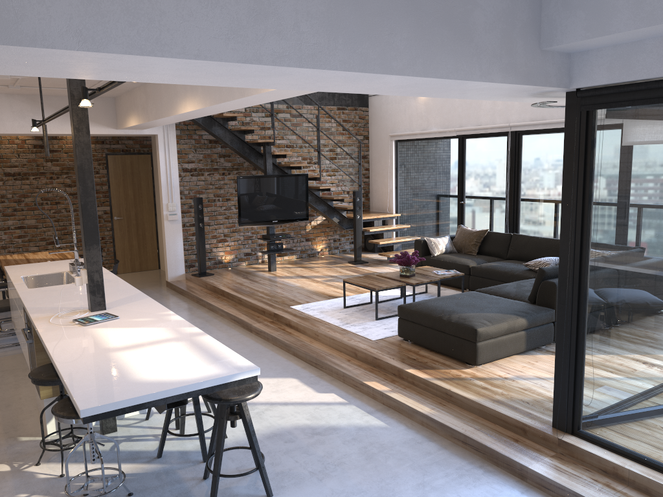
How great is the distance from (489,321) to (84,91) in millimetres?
3415

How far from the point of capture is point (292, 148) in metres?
9.87

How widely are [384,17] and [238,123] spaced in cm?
718

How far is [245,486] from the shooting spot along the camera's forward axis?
3.40m

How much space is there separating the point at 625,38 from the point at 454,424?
100 inches

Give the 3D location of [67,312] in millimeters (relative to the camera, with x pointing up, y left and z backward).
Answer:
(-383, 1822, -3955)

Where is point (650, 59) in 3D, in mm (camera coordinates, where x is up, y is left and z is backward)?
(952, -1532, -2758)

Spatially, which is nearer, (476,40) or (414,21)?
(414,21)

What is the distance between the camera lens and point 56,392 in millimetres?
4088

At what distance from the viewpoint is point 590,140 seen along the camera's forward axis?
322cm

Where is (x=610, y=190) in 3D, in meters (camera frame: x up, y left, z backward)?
(0.37, -1.54, -3.18)

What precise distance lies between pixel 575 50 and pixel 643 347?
1.63 m

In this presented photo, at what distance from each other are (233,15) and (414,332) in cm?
371

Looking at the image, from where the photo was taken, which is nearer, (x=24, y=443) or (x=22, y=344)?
(x=24, y=443)

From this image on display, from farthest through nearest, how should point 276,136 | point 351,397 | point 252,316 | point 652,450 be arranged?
point 276,136
point 252,316
point 351,397
point 652,450

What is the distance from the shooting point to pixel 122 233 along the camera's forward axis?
10205 mm

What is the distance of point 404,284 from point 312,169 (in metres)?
4.44

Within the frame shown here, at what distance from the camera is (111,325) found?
3.62 m

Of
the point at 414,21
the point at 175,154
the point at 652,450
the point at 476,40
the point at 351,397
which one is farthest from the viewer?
the point at 175,154

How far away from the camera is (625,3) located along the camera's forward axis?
257cm

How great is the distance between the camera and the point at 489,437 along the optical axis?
3.73m

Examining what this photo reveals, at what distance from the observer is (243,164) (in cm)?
941

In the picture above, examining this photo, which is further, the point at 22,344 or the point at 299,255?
the point at 299,255
